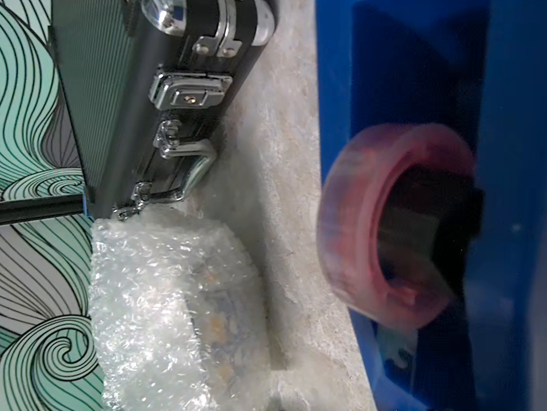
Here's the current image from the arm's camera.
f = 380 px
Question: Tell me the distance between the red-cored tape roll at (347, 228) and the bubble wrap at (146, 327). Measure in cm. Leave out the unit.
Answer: 19.8

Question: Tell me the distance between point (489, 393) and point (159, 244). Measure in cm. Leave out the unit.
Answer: 19.4

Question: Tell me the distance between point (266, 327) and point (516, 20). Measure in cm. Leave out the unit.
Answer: 24.0

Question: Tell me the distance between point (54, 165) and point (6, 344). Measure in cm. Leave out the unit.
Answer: 29.9

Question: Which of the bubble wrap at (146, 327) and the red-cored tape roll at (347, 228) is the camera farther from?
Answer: bubble wrap

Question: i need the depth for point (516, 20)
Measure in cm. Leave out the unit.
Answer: 5.2

